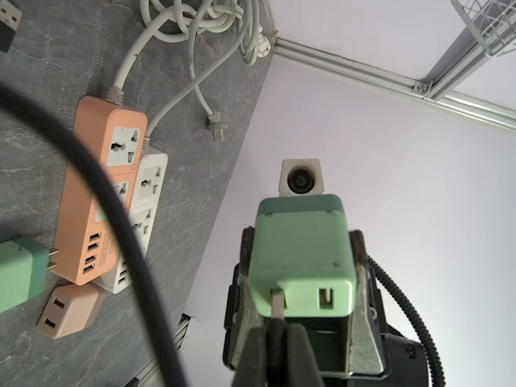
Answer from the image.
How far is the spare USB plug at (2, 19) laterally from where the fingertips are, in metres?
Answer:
Left 0.153 m
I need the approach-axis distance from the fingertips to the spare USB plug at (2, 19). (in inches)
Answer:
4.7 in
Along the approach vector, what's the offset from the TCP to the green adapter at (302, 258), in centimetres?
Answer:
1.0 cm
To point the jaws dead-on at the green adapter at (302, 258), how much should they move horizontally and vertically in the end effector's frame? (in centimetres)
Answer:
Right 1.2 cm; up 2.6 cm
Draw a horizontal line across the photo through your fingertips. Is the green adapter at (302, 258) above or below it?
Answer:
Above
